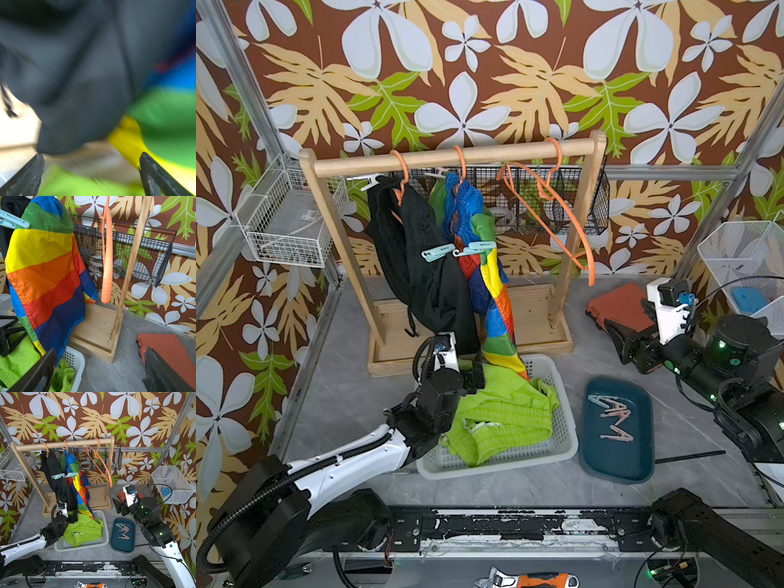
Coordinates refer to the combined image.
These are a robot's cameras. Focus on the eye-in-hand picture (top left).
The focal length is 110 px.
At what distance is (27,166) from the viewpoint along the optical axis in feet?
0.24

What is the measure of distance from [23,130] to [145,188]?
0.28 meters

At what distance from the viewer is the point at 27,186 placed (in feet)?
0.24

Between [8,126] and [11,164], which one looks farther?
[8,126]

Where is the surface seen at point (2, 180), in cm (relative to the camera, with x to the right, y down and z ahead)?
(-18.1, 14.5, 19.7)

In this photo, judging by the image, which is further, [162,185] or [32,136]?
[32,136]

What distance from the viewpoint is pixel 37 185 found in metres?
0.08

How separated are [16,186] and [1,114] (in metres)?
0.30

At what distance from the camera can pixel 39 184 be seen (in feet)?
0.28

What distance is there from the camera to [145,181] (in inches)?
3.53

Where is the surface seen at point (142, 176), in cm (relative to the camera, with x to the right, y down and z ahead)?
(3.6, 6.1, 9.4)

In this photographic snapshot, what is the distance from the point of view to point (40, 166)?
3.41 inches

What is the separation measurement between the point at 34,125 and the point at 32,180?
0.778 ft

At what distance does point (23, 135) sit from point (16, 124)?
3.7 cm

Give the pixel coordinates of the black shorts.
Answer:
(71, 76)

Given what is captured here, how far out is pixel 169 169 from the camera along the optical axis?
0.355ft

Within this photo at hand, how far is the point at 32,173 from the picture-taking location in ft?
0.24

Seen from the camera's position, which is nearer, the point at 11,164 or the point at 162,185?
the point at 162,185
